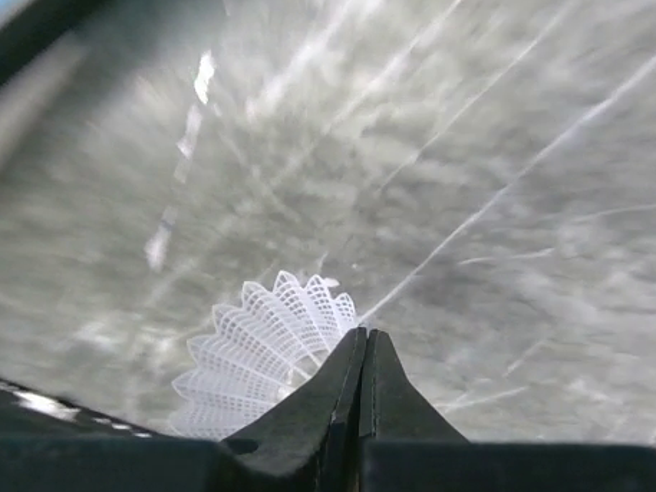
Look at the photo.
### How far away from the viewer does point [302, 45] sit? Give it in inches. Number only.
9.6

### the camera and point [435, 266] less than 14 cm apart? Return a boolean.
False

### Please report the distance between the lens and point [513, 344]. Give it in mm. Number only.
284

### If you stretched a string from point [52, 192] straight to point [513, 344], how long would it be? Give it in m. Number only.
0.241

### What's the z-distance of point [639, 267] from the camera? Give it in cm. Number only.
25.9

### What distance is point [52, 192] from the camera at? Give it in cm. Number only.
28.6

